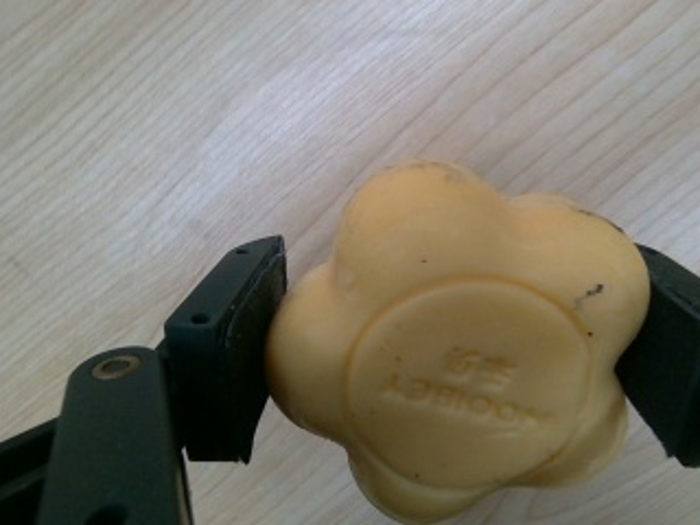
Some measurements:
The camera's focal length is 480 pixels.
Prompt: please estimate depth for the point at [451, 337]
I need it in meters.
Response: 0.060 m.

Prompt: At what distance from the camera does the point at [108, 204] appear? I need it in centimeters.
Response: 14.6 cm.

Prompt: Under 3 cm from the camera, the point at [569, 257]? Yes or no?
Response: No.

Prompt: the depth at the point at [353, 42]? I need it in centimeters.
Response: 13.1 cm.

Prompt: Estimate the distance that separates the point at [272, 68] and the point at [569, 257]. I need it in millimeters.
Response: 104 mm.

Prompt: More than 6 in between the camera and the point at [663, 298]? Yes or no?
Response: No.

